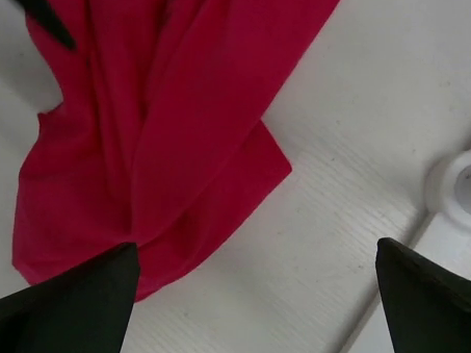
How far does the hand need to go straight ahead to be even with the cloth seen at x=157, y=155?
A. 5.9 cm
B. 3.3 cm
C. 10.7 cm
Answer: C
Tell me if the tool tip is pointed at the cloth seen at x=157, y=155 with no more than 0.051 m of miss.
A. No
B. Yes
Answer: A
